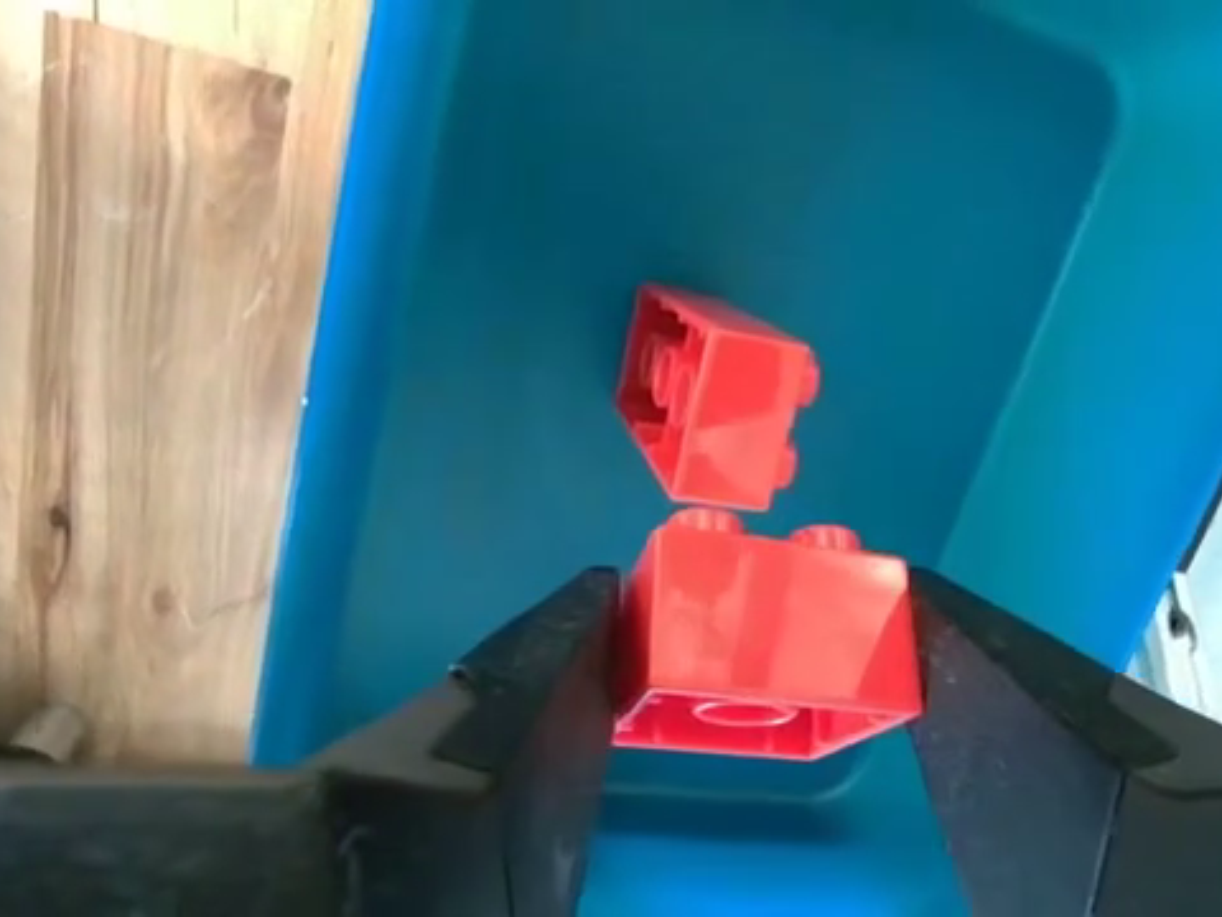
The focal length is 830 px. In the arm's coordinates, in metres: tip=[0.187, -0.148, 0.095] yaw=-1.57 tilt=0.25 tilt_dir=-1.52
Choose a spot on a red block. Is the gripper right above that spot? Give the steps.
Red block: pixel (762, 648)
Where the gripper would land: (769, 610)
Offset right in the image ≈ -0.006 m
Offset up in the image ≈ 0.004 m
Image right, in the arm's axes = (cos(yaw), sin(yaw)) = (cos(-1.57), sin(-1.57)) = (0.001, -1.000)
Image up, in the arm's axes = (-sin(yaw), cos(yaw)) = (1.000, 0.001)
Move = offset right * image right + offset up * image up = -0.006 * (0.001, -1.000) + 0.004 * (1.000, 0.001) = (0.004, 0.006) m
New position = tip + move = (0.187, -0.148) + (0.004, 0.006) = (0.191, -0.142) m
Distance to move = sqrt(0.004^2 + 0.006^2) = 0.007 m
Lined up (within 0.02 m)? 0.007 < 0.02, so yes
